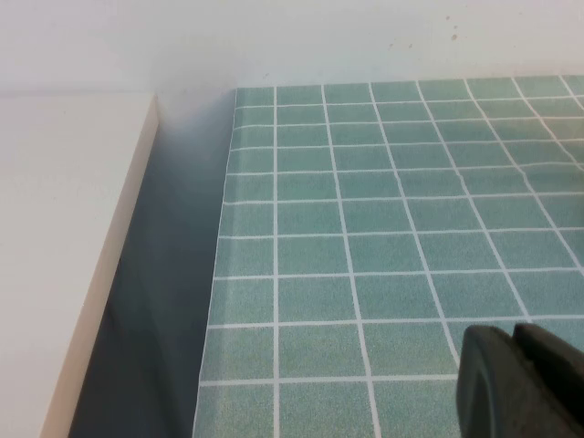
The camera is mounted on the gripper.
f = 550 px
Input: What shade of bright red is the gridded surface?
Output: It isn't red; it's a muted green.
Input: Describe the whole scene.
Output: A green surface covered with pale grid lines fills most of the view, with a pale, flat-topped shape along the left side and a pale surface across the back. A dark gripper reaches in at the bottom right, and something brownish is partly visible at the right edge. No objects are sitting in the middle of the grid.
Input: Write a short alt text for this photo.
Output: A green surface marked with a pale grid, with a dark gripper at the lower right corner.
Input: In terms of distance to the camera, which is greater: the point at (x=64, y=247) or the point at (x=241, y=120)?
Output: the point at (x=241, y=120)
